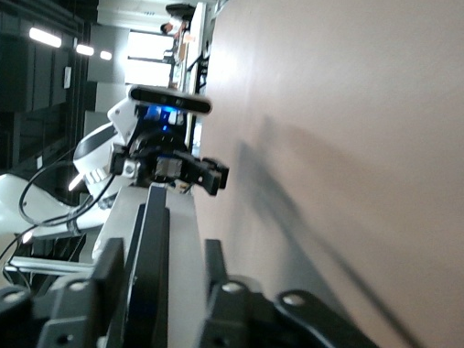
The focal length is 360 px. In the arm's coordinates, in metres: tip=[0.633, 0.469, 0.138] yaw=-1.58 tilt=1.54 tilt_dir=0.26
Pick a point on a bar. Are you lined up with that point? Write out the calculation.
Bar: pixel (154, 229)
Going straight down, the gripper lands at: (449, 281)
Offset right in the picture ≈ 0.017 m (as if seen from straight overhead; perspective puts the point's pixel left of the landing spot)
Offset up in the picture ≈ -0.002 m
Picture right, in the arm's axes = (cos(yaw), sin(yaw)) = (cos(-1.58), sin(-1.58)) = (-0.009, -1.000)
Picture up, in the arm's axes = (-sin(yaw), cos(yaw)) = (1.000, -0.009)
Move = offset right × picture right + offset up × picture up = 0.017 × (-0.009, -1.000) + (-0.002) × (1.000, -0.009) = (-0.002, -0.017) m
Target = tip + move = (0.633, 0.469) + (-0.002, -0.017) = (0.631, 0.452) m
Distance to move = √((-0.002)² + (-0.017)²) = 0.017 m
Lined up (within 0.02 m)? 0.017 < 0.02, so yes
